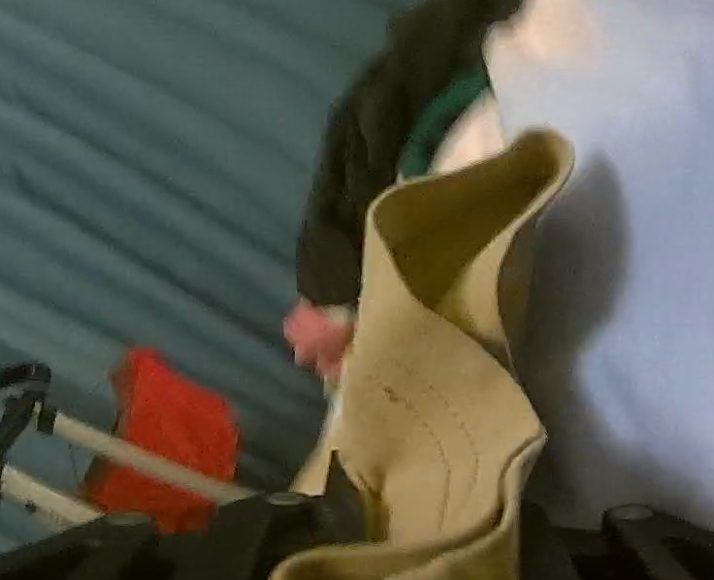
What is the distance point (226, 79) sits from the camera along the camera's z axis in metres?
1.257

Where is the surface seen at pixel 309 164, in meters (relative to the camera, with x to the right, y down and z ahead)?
(-0.085, -0.227, 1.284)

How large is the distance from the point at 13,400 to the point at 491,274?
1.017 metres

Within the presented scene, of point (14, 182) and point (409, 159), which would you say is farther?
point (14, 182)

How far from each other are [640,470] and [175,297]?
1245 millimetres

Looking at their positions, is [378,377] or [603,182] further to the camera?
[603,182]

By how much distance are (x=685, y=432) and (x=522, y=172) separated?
0.189ft

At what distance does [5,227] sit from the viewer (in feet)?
4.142

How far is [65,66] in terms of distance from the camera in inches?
48.81

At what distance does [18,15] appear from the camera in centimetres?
121.7

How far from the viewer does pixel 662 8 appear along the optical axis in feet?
0.481

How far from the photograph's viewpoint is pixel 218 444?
1003 millimetres

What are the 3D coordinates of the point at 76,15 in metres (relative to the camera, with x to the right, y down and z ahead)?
(-0.534, -0.522, 1.224)

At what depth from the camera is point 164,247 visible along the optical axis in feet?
4.242

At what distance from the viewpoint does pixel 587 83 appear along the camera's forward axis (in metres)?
0.174

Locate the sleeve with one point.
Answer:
[437, 392]

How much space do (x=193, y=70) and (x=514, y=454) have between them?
127.7 cm

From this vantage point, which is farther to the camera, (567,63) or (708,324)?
(567,63)
